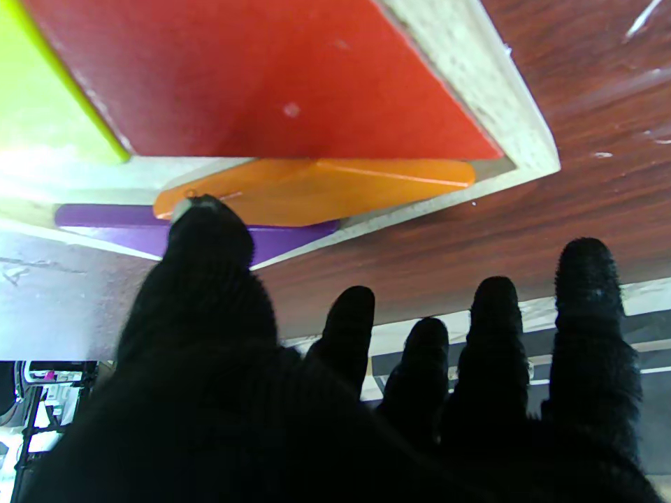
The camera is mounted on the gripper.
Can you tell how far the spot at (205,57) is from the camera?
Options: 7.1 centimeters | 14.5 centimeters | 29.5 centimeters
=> 7.1 centimeters
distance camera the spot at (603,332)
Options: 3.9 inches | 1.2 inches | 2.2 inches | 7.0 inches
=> 3.9 inches
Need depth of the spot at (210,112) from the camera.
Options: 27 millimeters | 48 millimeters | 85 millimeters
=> 85 millimeters
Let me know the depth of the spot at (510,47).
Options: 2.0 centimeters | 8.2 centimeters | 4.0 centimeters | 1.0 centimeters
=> 8.2 centimeters
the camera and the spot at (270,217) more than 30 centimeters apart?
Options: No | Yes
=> No
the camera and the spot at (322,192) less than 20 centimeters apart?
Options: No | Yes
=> Yes
